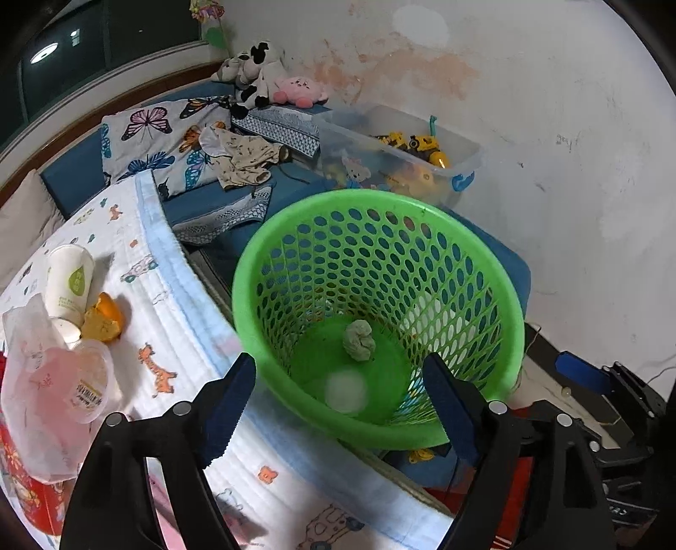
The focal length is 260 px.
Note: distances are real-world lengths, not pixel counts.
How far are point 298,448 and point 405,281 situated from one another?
280mm

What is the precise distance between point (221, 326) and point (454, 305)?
274mm

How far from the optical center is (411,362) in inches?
16.27

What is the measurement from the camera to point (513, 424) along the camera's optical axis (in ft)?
0.195

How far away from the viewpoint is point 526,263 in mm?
693

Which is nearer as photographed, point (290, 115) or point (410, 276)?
point (410, 276)

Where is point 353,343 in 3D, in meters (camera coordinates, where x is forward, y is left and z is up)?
(0.395, -0.025, -0.086)

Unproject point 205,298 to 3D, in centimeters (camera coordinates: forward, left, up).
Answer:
(20.2, 11.2, -0.9)

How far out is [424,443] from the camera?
0.451 ft

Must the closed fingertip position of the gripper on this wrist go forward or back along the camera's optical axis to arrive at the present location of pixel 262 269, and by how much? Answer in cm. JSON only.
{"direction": "forward", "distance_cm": 9.4}

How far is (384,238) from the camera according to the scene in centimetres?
33.3

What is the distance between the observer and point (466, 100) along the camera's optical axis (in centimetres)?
54.6

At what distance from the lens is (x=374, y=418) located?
358mm

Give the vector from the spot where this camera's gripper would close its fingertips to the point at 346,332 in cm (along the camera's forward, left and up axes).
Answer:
(27.2, -1.4, -3.5)

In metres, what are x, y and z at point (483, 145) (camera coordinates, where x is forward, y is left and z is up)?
(0.601, -0.436, 0.423)

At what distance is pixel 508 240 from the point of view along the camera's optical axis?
0.717 meters

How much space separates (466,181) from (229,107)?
39.80 inches

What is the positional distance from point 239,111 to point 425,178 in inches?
35.20

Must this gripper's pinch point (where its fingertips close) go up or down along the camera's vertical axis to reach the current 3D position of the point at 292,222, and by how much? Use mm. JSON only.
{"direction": "up", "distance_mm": 101}

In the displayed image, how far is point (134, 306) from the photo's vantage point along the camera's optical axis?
191mm

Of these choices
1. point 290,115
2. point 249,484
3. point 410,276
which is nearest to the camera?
point 249,484

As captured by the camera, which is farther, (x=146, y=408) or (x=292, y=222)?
(x=292, y=222)

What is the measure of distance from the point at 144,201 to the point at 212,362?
286 millimetres

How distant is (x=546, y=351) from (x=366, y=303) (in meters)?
0.919

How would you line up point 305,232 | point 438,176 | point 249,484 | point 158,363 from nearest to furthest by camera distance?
1. point 249,484
2. point 158,363
3. point 305,232
4. point 438,176

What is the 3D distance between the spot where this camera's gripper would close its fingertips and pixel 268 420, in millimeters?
72

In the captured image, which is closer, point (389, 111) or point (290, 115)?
point (389, 111)
